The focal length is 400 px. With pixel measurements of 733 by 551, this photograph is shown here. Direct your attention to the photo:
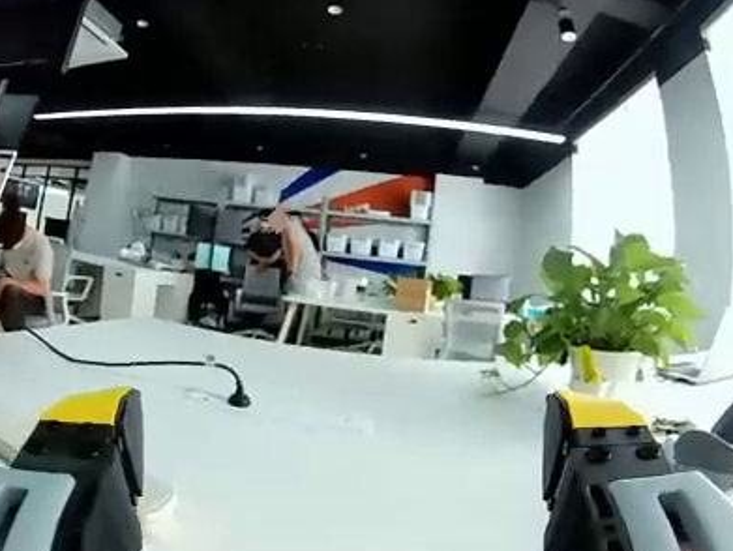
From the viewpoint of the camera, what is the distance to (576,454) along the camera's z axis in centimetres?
8.0

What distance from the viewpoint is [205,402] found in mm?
569

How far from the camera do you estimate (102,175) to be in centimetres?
439.5

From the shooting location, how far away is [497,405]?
72.2cm

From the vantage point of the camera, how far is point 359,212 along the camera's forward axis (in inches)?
191.88

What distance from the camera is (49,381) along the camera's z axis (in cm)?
44.1

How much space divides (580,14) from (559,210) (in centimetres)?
234.7

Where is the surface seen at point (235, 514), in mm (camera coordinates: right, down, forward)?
(-112, 221, 297)

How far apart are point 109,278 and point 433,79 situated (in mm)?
3363

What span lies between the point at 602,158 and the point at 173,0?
3.842m

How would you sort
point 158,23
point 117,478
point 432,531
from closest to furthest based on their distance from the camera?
point 117,478 → point 432,531 → point 158,23

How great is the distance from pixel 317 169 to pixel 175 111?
6.764ft

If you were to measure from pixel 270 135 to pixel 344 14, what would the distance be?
252.0 centimetres

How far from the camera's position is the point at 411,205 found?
4899 mm

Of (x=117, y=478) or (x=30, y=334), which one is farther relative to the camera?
(x=30, y=334)

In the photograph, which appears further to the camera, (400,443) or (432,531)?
(400,443)

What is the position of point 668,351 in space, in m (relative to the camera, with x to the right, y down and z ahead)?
(0.560, 0.165, 0.572)

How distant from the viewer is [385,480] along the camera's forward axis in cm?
41.0

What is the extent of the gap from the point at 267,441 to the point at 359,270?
4.288m

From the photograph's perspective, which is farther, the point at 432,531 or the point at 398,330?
the point at 398,330

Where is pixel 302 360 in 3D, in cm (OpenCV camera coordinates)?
(-15.8, 21.9, 98.2)

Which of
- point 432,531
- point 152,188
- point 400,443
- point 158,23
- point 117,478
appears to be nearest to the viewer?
point 117,478

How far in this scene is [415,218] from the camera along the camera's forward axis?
485.2 cm
